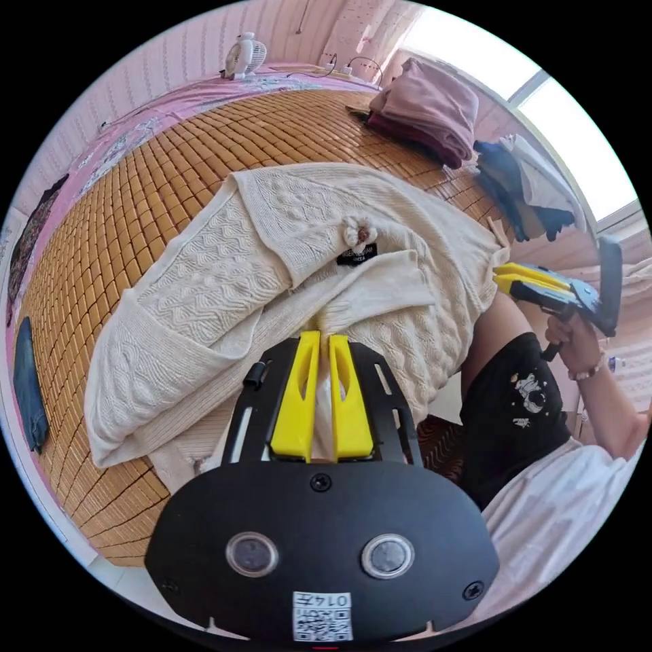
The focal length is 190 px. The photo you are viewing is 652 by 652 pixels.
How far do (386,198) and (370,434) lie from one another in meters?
0.32

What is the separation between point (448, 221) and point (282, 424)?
429 millimetres

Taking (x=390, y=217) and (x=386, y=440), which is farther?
(x=390, y=217)

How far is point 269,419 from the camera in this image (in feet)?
0.22

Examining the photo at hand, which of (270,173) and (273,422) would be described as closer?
(273,422)

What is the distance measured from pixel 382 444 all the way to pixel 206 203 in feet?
1.14

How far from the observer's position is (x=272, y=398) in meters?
0.08

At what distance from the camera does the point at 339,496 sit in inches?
1.63

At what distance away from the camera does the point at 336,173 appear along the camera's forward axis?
0.793ft

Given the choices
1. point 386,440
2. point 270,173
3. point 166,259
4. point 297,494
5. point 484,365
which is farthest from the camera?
point 484,365

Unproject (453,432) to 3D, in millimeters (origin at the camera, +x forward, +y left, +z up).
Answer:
(334, -274, -224)

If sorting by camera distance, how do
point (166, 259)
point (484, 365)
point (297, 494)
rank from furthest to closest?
point (484, 365), point (166, 259), point (297, 494)

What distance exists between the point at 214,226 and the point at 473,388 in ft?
1.69

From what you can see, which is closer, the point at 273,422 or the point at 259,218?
the point at 273,422

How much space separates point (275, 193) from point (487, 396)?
19.35 inches

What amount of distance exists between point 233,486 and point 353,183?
13.84 inches

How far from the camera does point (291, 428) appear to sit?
0.07 m

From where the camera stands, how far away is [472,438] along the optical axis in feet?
0.89

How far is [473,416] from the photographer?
29.0 cm

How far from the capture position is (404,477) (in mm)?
45

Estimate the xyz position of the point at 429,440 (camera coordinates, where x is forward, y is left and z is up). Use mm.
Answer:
(363, -231, -250)

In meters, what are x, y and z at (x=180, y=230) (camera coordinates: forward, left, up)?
(0.200, 0.213, 0.144)

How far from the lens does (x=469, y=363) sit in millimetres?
336
